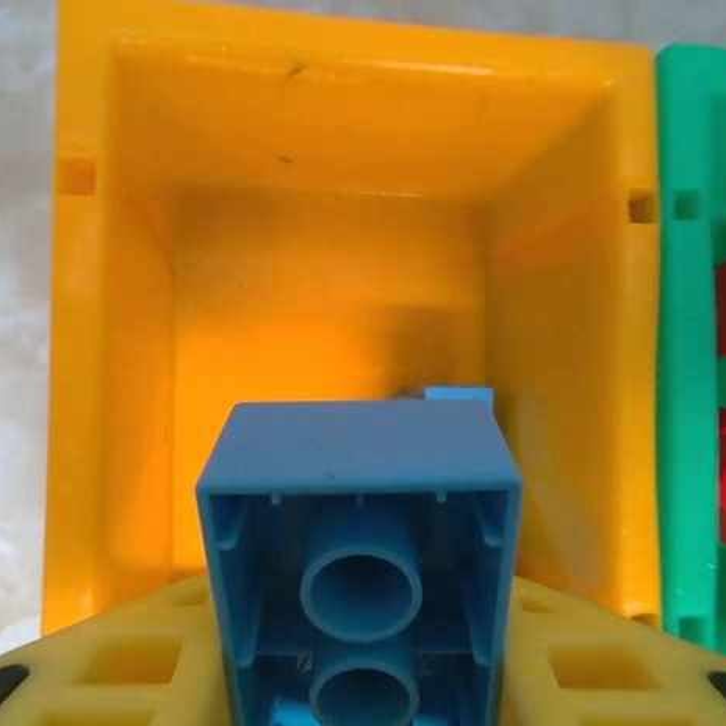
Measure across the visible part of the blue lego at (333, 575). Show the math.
Actual size: about 3.0 cm
Edges: (210, 575), (510, 575)
Size in pixels = 510 - 210 = 300 px
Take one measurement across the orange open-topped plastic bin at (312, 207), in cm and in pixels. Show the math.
Actual size: about 11.7 cm
Edges: (53, 316), (656, 316)
Size in pixels = 656 - 53 = 603 px
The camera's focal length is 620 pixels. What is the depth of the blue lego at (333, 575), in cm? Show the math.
Depth = focal length * actual size / size in pixels = 620 * 3.0 / 300 = 6.2 cm
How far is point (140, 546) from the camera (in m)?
0.142
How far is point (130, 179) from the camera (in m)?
0.126
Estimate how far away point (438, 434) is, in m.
0.066
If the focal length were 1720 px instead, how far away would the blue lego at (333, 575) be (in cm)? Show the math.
Depth = focal length * actual size / size in pixels = 1720 * 3.0 / 300 = 17.2 cm
